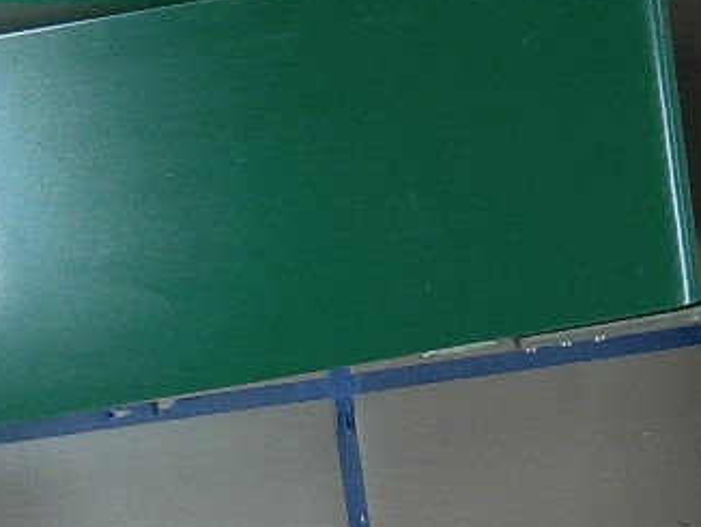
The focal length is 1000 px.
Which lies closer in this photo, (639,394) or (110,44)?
(110,44)

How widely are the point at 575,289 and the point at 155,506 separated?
23.3 cm

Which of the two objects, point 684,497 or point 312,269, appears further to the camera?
point 684,497

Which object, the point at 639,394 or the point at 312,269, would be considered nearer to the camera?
the point at 312,269

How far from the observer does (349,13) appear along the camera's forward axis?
0.377 m

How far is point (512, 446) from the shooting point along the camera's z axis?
18.95 inches

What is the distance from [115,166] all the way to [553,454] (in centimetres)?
24.7

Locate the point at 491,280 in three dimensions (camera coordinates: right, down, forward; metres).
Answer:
(0.056, 0.007, 0.393)

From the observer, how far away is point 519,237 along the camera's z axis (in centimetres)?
39.0

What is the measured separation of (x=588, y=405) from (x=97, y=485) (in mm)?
238

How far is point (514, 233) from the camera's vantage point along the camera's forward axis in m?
0.390

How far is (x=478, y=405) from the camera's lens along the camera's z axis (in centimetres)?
47.8

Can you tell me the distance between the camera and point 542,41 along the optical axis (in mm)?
378

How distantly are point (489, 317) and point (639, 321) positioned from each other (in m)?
0.062

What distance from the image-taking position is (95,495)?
0.491m

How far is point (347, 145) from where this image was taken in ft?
1.267

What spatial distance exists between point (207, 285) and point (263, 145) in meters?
0.059

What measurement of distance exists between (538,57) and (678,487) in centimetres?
23.3

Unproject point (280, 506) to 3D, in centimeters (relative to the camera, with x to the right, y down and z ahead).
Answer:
(-3.4, 11.8, 49.0)

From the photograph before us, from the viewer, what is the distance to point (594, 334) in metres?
0.411

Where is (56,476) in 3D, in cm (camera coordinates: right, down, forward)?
(-14.0, 10.2, 48.9)
